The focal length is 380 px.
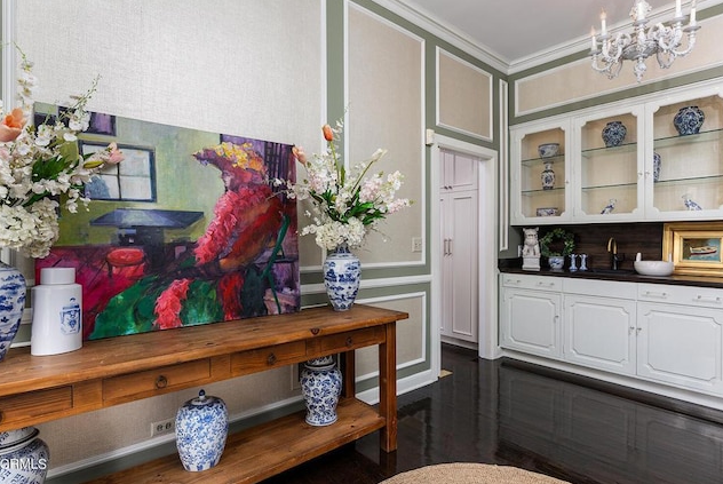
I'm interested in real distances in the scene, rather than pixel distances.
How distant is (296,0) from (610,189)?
3231 millimetres

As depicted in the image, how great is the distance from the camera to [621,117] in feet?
11.5

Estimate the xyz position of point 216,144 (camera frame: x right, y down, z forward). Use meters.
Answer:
(-0.79, -0.53, 2.06)

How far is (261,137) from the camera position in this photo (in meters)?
2.29

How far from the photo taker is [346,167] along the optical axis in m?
2.69

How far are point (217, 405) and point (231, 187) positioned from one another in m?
1.12

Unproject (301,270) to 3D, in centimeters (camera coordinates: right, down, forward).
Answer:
(-39, 19, 247)

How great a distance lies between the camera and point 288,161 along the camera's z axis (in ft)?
7.75

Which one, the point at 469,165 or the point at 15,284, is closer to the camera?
the point at 15,284

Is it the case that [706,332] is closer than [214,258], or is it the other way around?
[214,258]

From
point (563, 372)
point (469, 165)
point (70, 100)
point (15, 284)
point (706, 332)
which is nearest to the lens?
point (15, 284)

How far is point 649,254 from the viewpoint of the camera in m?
3.48

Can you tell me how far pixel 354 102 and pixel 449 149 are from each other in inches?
47.4

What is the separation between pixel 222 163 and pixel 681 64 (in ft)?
12.2

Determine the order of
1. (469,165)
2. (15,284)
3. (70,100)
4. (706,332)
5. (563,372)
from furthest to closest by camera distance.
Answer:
(469,165), (563,372), (706,332), (70,100), (15,284)

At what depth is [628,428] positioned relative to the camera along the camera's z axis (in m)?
2.55

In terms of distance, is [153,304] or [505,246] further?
[505,246]

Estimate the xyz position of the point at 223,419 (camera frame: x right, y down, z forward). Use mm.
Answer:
(-637, 819, 1746)

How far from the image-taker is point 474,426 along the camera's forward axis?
2.59 metres

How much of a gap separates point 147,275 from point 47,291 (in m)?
0.43

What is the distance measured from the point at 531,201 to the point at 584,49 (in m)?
1.53

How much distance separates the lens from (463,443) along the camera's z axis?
93.2 inches

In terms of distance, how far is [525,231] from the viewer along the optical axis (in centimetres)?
413
